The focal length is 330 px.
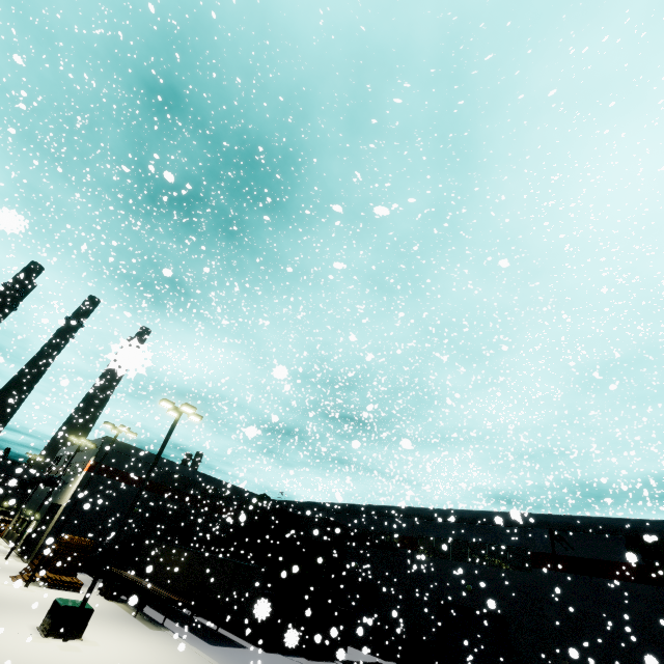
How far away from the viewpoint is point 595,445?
1594 centimetres

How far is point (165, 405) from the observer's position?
18.2 meters

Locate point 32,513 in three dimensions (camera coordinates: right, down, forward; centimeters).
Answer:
(-3432, 2076, 3806)

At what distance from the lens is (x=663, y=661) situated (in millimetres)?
17594

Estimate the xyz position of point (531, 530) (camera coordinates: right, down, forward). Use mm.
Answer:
(14682, 14606, 24406)

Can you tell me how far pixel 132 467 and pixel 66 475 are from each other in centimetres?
939

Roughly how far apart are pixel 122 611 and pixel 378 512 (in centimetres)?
2180

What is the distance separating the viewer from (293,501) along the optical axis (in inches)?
1652

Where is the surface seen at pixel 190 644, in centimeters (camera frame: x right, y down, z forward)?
(-763, 1686, 1789)

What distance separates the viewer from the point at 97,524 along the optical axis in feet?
103

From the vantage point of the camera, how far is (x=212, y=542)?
31328mm

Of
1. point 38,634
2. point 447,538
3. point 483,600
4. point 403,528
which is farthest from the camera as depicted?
point 403,528

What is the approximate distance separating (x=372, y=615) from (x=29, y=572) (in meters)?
25.9

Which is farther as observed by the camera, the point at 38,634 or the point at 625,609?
the point at 625,609

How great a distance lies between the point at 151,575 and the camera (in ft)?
87.4

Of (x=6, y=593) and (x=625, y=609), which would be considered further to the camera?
(x=625, y=609)

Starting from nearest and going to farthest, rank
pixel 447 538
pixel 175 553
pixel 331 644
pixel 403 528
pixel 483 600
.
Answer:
1. pixel 331 644
2. pixel 483 600
3. pixel 175 553
4. pixel 447 538
5. pixel 403 528

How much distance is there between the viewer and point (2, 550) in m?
30.9

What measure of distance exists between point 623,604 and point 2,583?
1428 inches

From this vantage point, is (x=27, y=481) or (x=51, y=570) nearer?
(x=51, y=570)

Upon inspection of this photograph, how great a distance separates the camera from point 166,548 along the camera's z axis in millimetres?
27406

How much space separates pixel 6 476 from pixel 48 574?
7200cm

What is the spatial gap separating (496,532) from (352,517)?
581 inches
